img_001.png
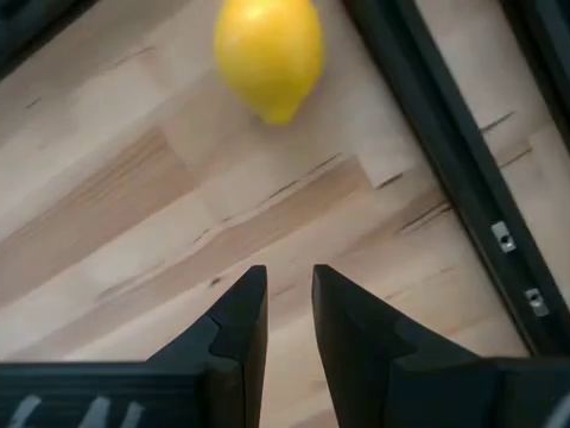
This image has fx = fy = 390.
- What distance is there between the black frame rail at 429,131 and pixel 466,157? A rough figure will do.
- 0.02 m
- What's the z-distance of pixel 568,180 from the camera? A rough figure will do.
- 0.19 m
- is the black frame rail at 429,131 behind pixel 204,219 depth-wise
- No
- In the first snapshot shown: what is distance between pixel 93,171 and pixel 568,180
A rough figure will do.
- 0.23 m
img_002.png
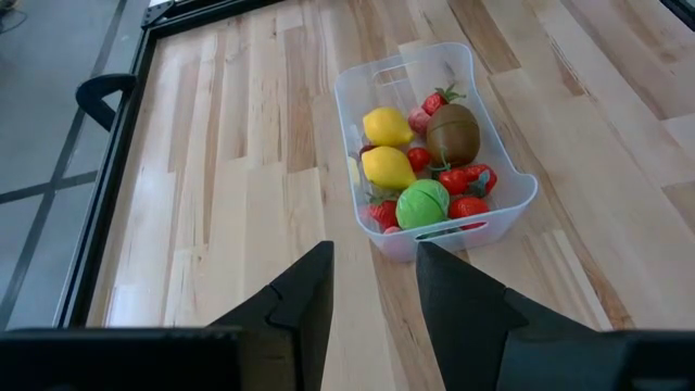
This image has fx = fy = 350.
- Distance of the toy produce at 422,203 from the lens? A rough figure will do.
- 0.30 m
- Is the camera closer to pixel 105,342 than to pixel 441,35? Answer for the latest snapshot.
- Yes
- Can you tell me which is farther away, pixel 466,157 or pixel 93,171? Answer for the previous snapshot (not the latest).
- Pixel 93,171
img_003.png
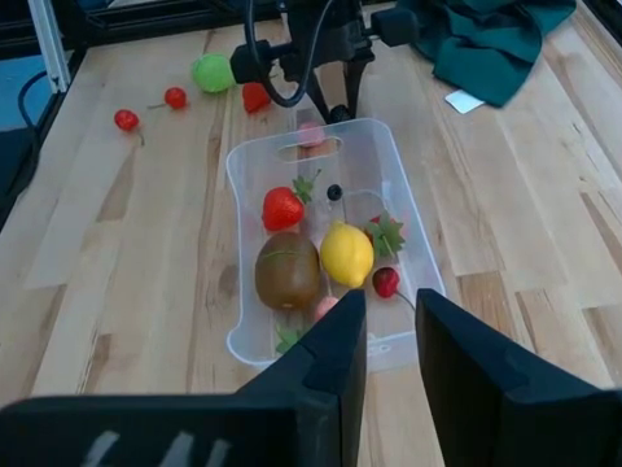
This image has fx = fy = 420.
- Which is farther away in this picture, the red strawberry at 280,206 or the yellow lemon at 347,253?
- The red strawberry
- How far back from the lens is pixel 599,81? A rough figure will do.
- 0.47 m
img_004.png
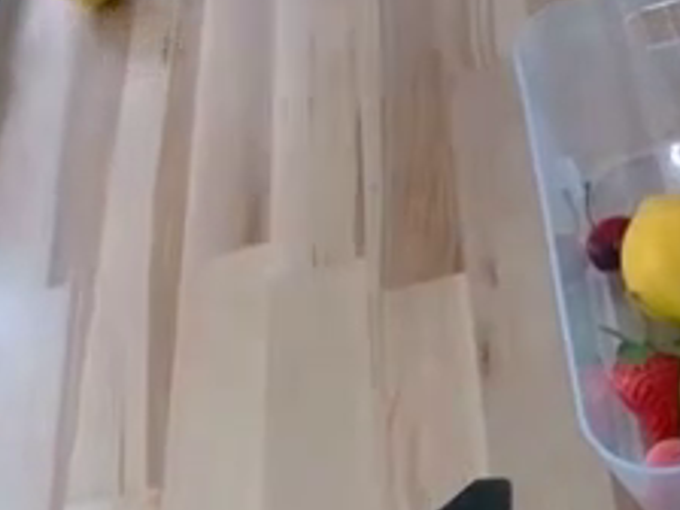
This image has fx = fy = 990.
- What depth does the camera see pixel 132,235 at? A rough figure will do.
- 0.50 m
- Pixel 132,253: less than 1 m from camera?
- Yes
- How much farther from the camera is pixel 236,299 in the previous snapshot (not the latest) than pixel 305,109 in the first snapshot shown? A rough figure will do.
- 0.19 m
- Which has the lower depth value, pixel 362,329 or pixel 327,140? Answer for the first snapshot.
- Pixel 362,329
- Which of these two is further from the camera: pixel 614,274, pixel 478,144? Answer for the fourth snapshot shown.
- Pixel 478,144
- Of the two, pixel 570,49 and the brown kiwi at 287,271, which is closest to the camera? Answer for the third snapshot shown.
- The brown kiwi at 287,271
